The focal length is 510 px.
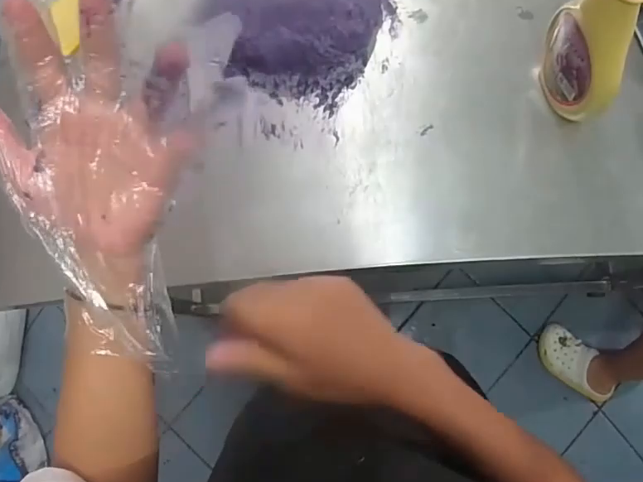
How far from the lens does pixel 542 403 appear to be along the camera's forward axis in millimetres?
1249

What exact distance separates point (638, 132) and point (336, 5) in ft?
1.17

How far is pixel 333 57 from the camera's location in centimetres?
52.8

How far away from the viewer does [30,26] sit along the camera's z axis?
212 millimetres

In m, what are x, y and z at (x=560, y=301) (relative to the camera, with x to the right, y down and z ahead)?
(0.687, 0.142, 1.339)

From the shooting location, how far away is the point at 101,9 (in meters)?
0.21

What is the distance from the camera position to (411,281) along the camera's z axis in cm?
134.2

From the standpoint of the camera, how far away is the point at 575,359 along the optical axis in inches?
48.15

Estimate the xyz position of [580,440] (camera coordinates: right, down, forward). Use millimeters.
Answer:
(759, 517, 1238)

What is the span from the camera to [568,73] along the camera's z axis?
1.470ft

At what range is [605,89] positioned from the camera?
41.5cm

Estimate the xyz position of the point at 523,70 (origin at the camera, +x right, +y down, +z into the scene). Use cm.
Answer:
(23.1, -20.0, 52.7)

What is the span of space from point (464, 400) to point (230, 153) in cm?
35.9

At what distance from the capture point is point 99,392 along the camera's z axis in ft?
0.99
